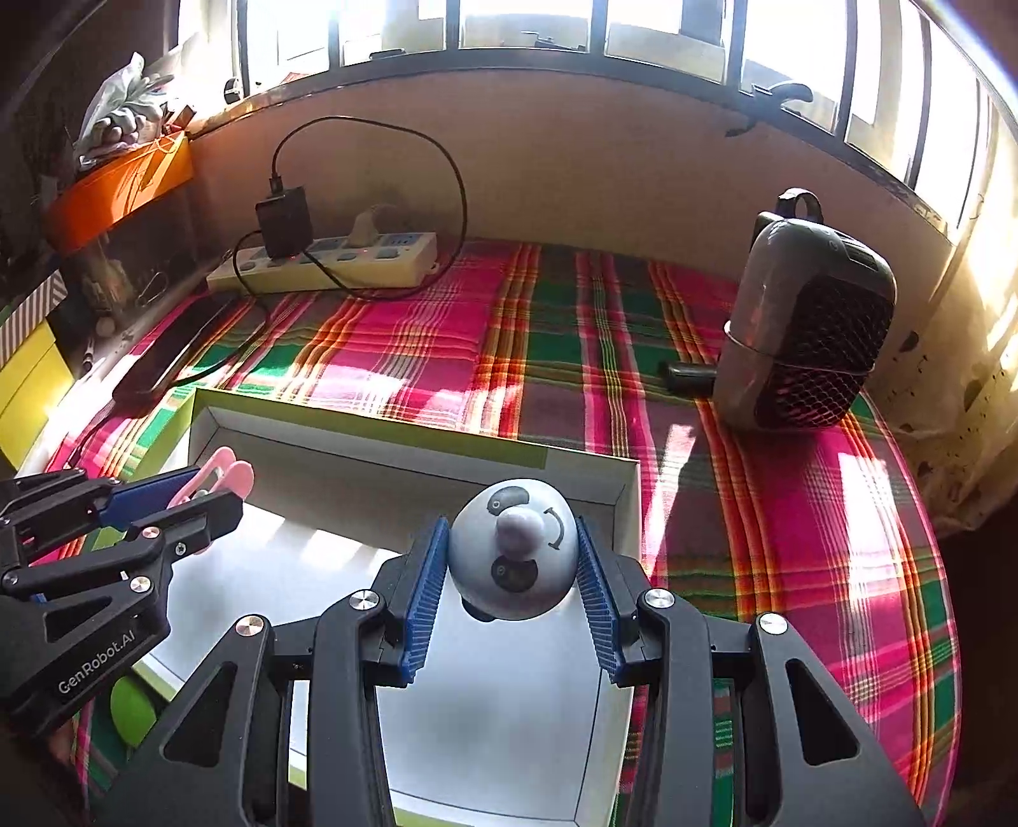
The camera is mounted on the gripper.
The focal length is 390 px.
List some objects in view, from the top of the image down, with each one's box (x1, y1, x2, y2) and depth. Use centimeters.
black power adapter: [255, 176, 314, 259], 29.3 cm
gray portable speaker: [713, 190, 896, 431], 14.6 cm
white plug: [344, 204, 405, 248], 32.4 cm
white power strip: [207, 233, 437, 294], 30.2 cm
white cardboard box: [135, 389, 641, 827], 11.4 cm

